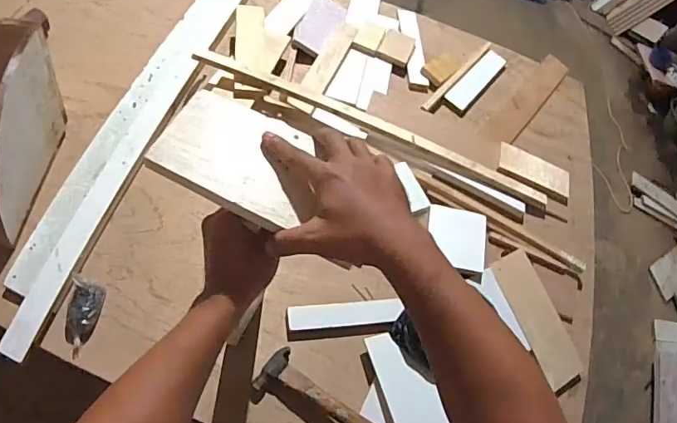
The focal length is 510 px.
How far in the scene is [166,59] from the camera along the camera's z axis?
111.5cm

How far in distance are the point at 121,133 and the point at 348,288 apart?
22.20 inches

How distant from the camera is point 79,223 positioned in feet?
2.857

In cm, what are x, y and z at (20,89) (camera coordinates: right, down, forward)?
(-53.2, -20.7, 72.3)

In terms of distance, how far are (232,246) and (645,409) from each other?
2.027 m

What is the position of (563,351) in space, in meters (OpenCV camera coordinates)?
(0.473, 0.287, 0.956)

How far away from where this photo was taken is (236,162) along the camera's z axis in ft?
1.622

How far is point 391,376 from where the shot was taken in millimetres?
857

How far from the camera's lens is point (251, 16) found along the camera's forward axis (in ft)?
3.841

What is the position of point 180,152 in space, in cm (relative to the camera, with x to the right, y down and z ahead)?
(-15.6, -5.8, 48.8)

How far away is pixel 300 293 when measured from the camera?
0.948 meters

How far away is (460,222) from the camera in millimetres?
1053

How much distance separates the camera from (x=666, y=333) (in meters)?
1.946

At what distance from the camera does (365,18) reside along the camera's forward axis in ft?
4.337

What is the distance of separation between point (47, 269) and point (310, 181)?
620 millimetres
